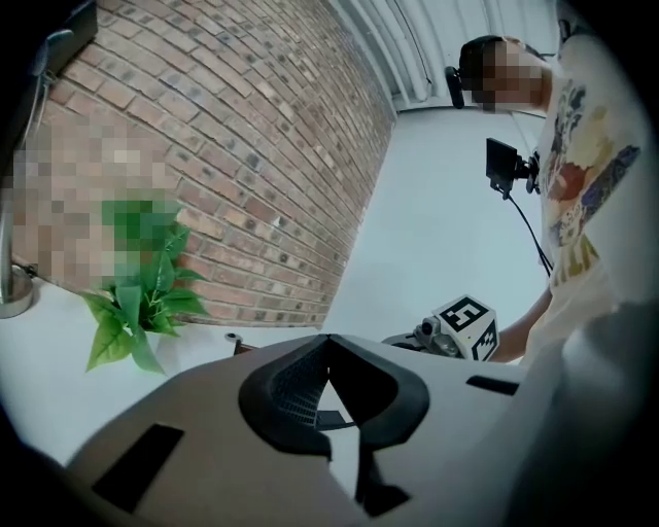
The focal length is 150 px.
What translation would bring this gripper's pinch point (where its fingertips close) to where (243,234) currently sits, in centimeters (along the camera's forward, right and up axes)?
(33.2, -26.7, 13.4)

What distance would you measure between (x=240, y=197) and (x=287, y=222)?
19.2 centimetres

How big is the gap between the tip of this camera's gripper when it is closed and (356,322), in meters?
0.753

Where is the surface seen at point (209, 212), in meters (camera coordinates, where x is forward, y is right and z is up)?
(0.351, -0.318, 0.128)

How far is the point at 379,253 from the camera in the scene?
84.8 centimetres

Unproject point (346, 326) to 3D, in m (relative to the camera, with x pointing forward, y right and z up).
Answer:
(0.815, 0.102, -0.367)

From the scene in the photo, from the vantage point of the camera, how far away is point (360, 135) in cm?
75.2

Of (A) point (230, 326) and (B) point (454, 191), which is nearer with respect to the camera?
(A) point (230, 326)

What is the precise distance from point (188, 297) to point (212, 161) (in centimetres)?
35.2

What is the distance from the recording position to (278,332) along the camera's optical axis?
58.4 centimetres

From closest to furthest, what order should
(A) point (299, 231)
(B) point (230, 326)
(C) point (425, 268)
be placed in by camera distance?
1. (B) point (230, 326)
2. (A) point (299, 231)
3. (C) point (425, 268)

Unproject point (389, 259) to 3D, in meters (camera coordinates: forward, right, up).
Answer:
(0.806, 0.332, 0.002)

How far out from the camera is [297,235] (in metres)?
0.602

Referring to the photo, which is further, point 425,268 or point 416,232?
point 416,232

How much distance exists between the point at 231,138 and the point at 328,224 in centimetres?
51.7

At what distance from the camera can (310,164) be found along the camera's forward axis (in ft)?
1.837

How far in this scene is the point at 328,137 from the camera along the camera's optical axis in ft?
1.934

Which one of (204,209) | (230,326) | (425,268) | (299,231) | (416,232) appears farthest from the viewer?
(416,232)

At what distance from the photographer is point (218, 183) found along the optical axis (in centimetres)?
34.7

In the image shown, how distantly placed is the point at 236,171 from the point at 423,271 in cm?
85.5

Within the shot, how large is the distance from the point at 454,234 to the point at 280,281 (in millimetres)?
851

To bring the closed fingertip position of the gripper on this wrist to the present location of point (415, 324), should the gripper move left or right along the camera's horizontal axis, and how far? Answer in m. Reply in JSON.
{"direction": "right", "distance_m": 0.397}

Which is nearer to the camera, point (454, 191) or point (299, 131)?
point (299, 131)

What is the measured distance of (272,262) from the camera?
545 millimetres

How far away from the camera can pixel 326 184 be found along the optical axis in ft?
2.154

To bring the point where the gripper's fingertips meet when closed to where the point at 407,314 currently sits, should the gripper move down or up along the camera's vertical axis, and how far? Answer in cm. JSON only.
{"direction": "down", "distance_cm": 20.5}

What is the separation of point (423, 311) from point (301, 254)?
613 millimetres
